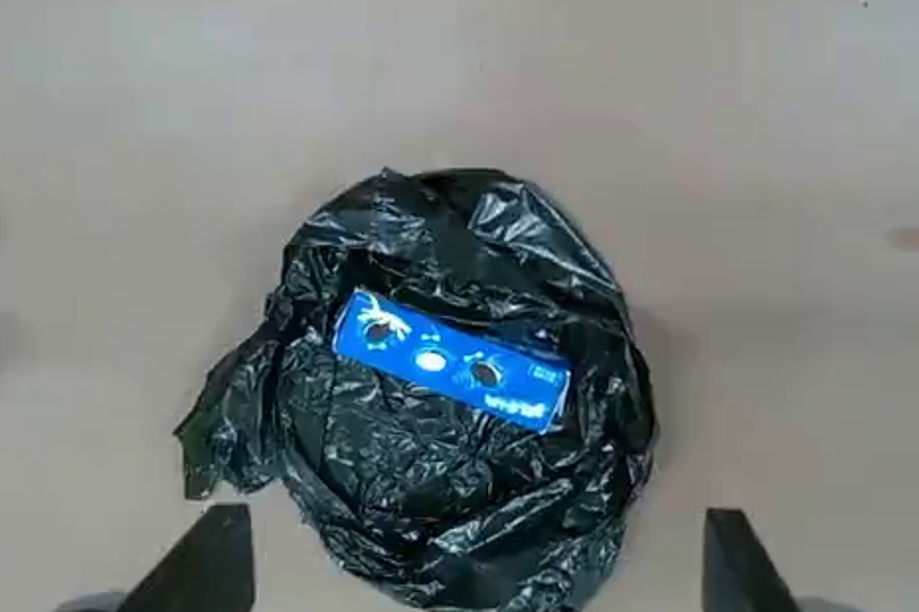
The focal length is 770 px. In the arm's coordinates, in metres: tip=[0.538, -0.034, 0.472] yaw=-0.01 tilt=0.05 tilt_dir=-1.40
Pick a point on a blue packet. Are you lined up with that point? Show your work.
Blue packet: at (453, 360)
Where the gripper would land: (517, 240)
Gap right in the picture ~ -0.049 m
Gap up in the picture ~ -0.088 m
Picture right, in the arm's axes = (cos(yaw), sin(yaw)) = (cos(-0.01), sin(-0.01)) = (1.000, -0.010)
Picture up, in the arm's axes = (-sin(yaw), cos(yaw)) = (0.010, 1.000)
Move = gap right * picture right + gap up * picture up = -0.049 * (1.000, -0.010) + (-0.088) * (0.010, 1.000) = (-0.050, -0.088) m
Target = tip + move = (0.538, -0.034) + (-0.050, -0.088) = (0.488, -0.122) m
Length of the move = sqrt((-0.050)**2 + (-0.088)**2) = 0.101 m
Lined up (within 0.02 m)? 0.101 >= 0.02, so no
